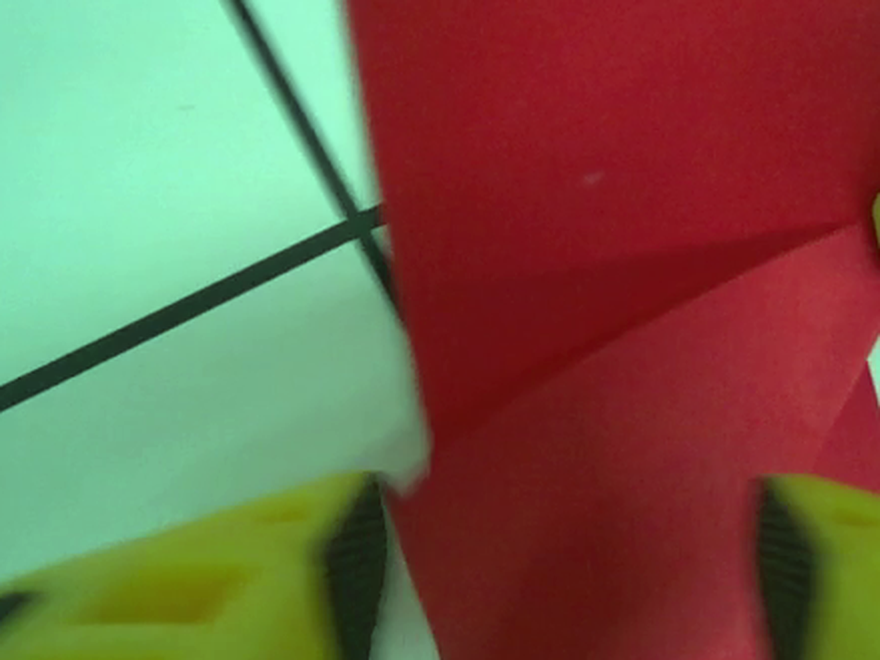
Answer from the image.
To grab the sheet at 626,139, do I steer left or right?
right

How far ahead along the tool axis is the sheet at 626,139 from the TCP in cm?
8.3

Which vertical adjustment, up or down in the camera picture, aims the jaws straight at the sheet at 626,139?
up

